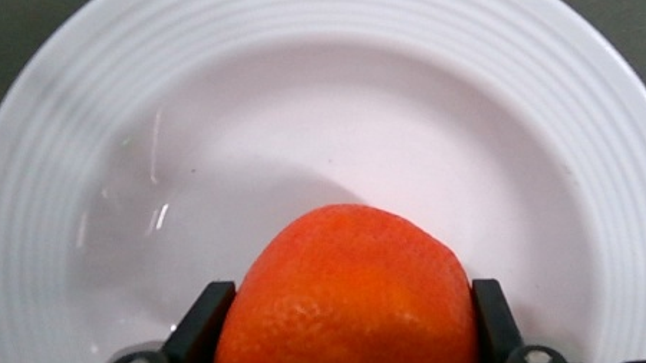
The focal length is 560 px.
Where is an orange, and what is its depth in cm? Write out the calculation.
Position in the image: (346, 356)
Opposite edges: (223, 330), (475, 330)
Apparent span = 475 - 223 = 252 px
Real span: about 5.9 cm
Distance = focal length * real span / apparent span = 560 * 5.9 / 252 = 13.1 cm
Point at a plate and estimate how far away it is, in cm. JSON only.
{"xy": [269, 75], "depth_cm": 16.5}
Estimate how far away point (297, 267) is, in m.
0.132
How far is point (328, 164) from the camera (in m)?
0.179
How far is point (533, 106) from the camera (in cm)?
16.0
